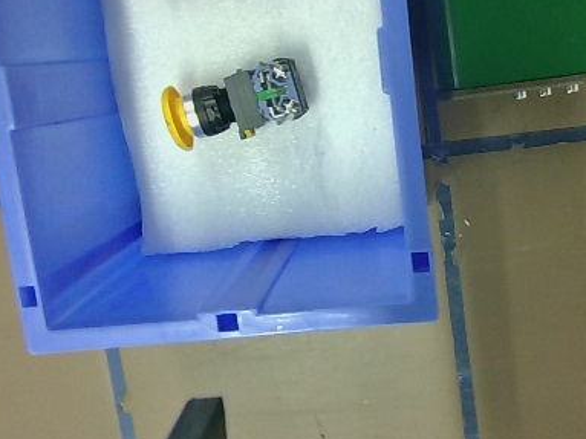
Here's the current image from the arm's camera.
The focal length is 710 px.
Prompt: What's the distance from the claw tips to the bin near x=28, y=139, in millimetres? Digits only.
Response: 274

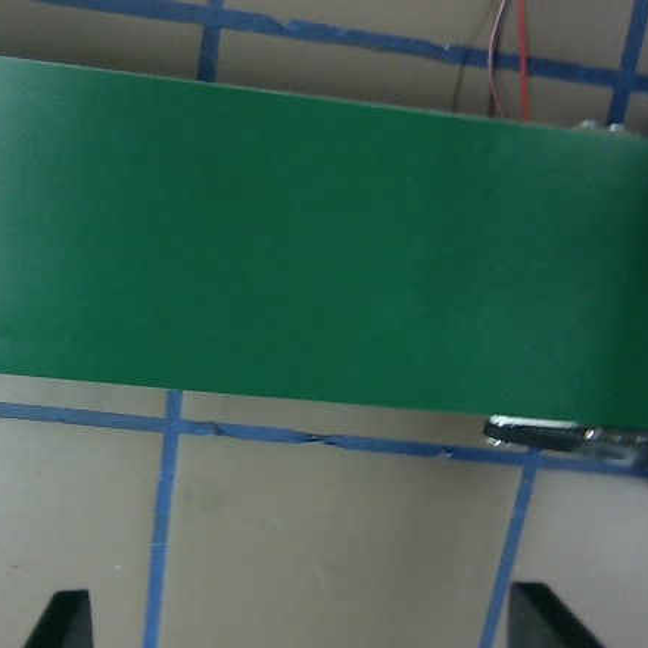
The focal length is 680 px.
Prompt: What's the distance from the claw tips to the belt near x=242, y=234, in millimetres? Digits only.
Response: 208

